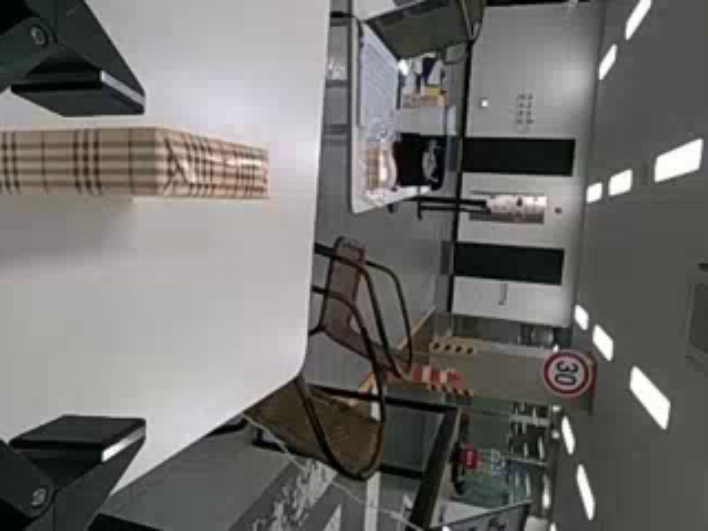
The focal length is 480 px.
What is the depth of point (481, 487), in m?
10.435
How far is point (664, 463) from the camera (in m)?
4.405
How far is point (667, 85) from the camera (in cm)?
544.4
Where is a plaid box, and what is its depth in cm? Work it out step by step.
Location: (138, 160)
Endpoints: (126, 194), (127, 129)
Apparent size = √((127 - 126)² + (194 - 129)²) = 65 px
Physical size ≈ 2.8 cm
Distance from the camera = focal length · physical size / apparent size = 480 · 2.8 / 65 = 20.7 cm
